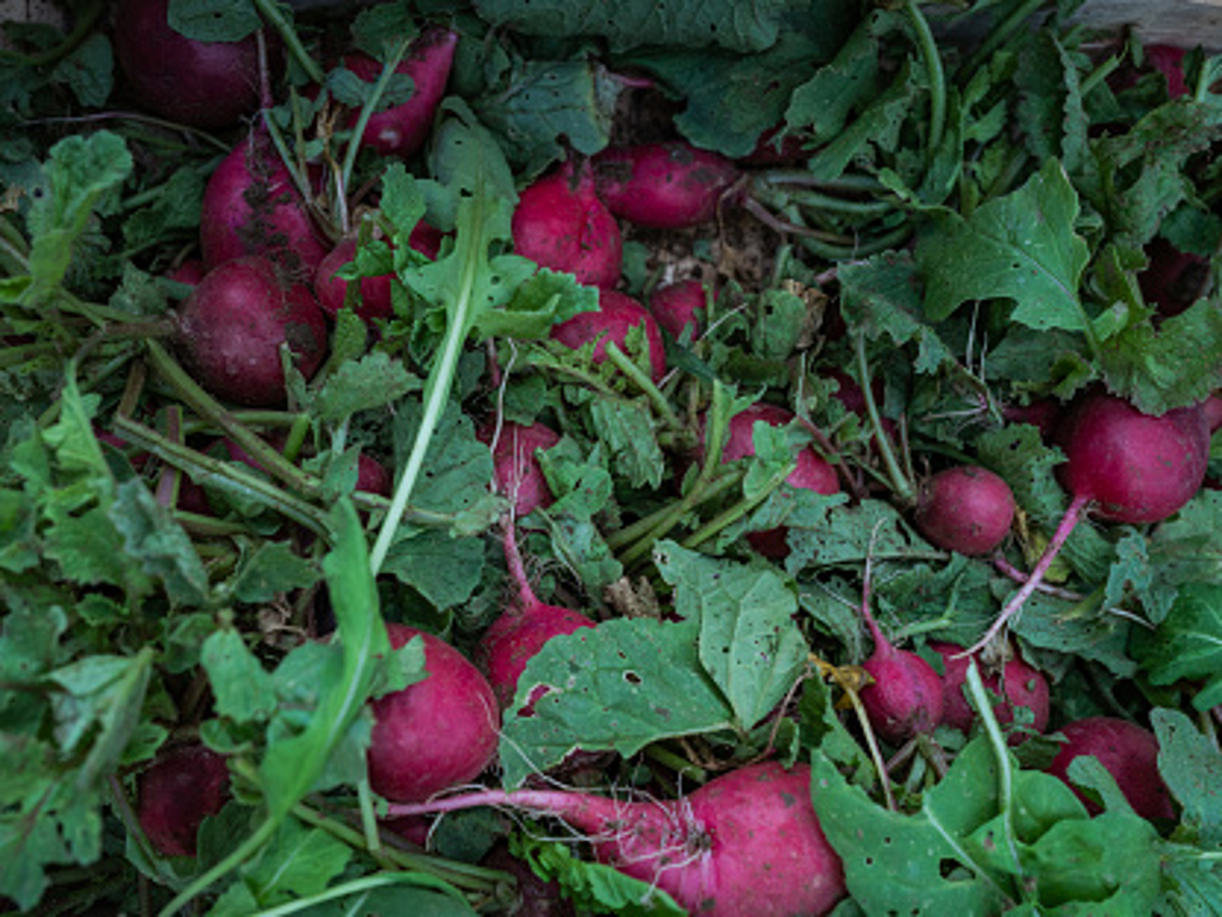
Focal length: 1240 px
need width of the green leaf at (612, 695)
Roughly is fine. 3 centimeters.
What depth would a depth sensor at the camera report for the radish at (706, 847)? Roughly is fine. 28 centimeters.
Give me the depth of the green leaf at (612, 695). Roughly is fine. 28 centimeters.
What is the depth value of the leaf with holes at (920, 856)? Roughly is fine. 27 centimeters.
